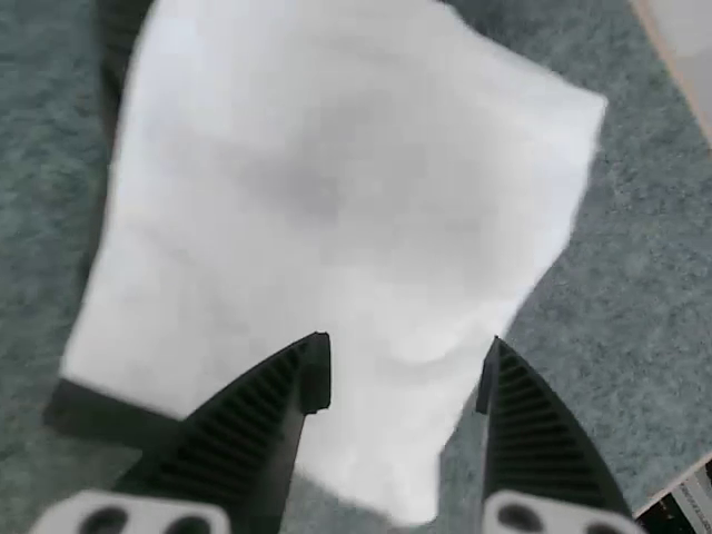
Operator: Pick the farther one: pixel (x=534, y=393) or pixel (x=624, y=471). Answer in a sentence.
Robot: Pixel (x=624, y=471), it's more distant.
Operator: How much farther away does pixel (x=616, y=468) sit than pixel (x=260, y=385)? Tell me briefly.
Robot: by 14.8 cm
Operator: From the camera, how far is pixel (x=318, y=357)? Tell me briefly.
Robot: About 12.3 cm from the camera.
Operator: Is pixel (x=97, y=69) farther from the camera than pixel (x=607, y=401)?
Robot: no
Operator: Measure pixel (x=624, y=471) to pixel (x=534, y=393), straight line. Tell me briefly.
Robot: Close to 19.7 cm.
